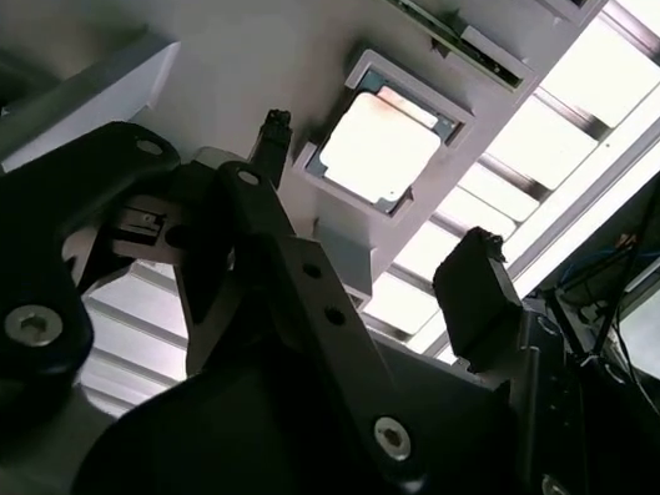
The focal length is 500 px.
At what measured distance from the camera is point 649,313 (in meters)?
1.215

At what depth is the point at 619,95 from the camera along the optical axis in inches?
8.68

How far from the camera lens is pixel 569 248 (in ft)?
0.881

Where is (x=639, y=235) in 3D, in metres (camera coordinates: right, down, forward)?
(0.704, -0.028, 1.106)

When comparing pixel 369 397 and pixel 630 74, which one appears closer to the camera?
pixel 369 397

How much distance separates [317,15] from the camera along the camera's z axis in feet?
0.654

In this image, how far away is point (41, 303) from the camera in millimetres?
63

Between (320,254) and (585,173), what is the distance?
0.664 feet

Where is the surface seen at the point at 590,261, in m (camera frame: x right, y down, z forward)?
(0.663, 0.035, 1.244)

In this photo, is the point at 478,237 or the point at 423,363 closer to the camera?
the point at 423,363

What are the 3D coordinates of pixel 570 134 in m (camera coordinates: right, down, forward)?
(0.115, -0.054, 0.232)

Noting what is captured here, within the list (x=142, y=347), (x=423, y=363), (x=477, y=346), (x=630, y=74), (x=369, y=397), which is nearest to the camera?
(x=369, y=397)

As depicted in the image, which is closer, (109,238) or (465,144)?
(109,238)

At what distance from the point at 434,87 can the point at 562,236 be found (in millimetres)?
114

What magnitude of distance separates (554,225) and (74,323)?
251mm

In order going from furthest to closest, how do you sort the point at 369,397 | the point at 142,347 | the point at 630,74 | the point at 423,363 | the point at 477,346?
the point at 142,347, the point at 630,74, the point at 477,346, the point at 423,363, the point at 369,397

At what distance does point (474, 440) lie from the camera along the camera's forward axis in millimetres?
77

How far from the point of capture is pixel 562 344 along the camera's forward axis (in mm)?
110

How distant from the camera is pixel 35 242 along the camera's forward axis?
0.233ft

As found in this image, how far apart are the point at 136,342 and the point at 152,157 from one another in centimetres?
25.0

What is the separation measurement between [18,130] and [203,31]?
10.9cm

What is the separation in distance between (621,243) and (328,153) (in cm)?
125.6

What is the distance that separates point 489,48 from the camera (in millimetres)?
182
